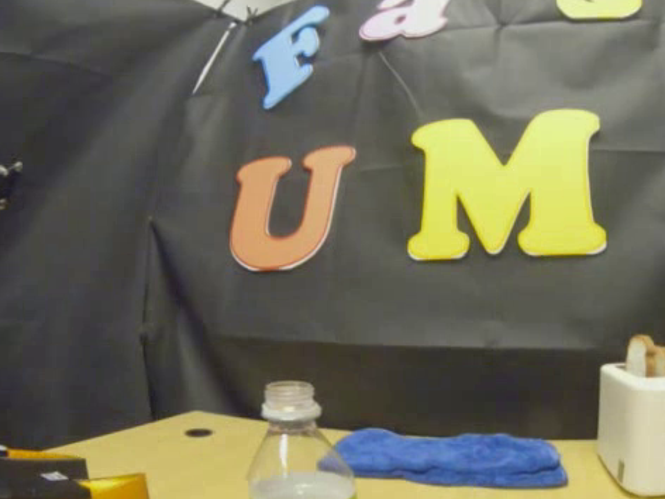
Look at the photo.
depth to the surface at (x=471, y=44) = 93.3 centimetres
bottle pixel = (x=300, y=481)
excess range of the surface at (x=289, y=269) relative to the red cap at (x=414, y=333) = not in view
